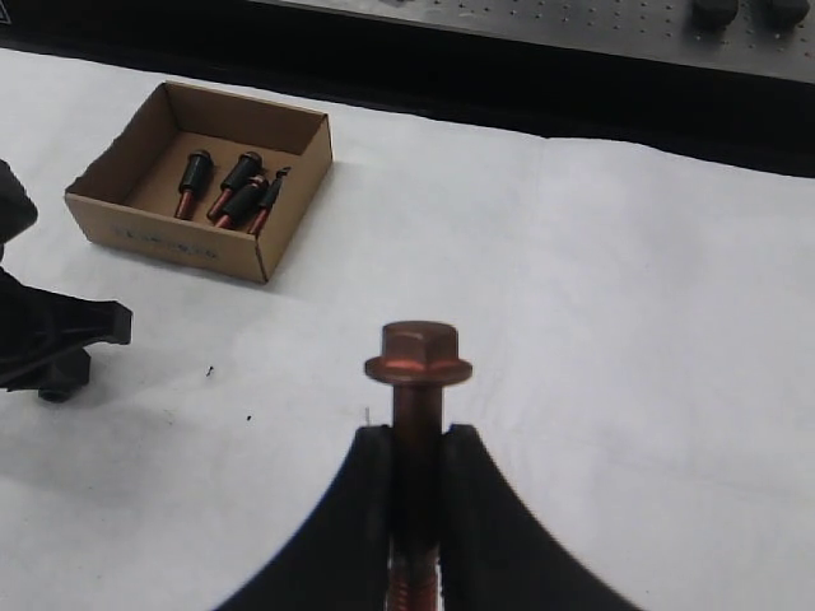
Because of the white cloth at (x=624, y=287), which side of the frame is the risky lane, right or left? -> right
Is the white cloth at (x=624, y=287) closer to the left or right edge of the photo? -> right
